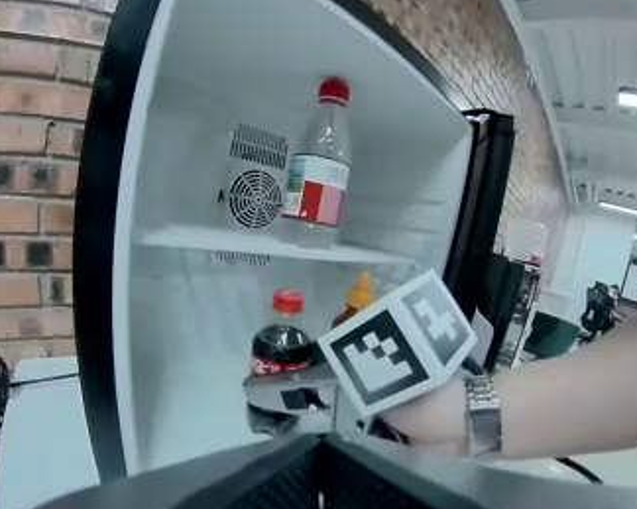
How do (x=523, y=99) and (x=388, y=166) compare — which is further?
(x=523, y=99)

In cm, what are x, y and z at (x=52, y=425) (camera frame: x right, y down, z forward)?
(-35.0, 21.3, 26.6)

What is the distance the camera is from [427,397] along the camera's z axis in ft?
0.61

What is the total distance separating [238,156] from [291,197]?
0.14 metres

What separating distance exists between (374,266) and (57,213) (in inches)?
20.24

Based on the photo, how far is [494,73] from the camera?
1.29 metres

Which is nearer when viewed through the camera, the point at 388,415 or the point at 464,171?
the point at 388,415

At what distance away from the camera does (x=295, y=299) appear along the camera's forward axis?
11.03 inches

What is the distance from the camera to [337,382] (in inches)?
8.68

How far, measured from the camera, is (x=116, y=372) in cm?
14.9

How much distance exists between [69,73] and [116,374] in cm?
48.7

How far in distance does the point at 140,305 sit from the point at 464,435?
37.2 centimetres

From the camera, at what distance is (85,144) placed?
4.78 inches

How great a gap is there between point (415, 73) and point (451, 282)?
0.26 m

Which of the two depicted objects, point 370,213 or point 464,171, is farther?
point 370,213

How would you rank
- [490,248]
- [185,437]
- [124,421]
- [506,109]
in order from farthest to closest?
[506,109]
[490,248]
[185,437]
[124,421]

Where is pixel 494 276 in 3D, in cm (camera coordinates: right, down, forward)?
(49.5, 5.3, 76.3)

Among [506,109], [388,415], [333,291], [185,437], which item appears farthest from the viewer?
[506,109]

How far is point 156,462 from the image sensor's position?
0.700 ft

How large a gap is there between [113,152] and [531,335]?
10.544 feet

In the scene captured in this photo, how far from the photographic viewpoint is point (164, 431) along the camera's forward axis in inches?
10.09

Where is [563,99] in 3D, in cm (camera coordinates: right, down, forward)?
(261.6, -174.7, 252.0)

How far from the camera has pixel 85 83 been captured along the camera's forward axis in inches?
14.49
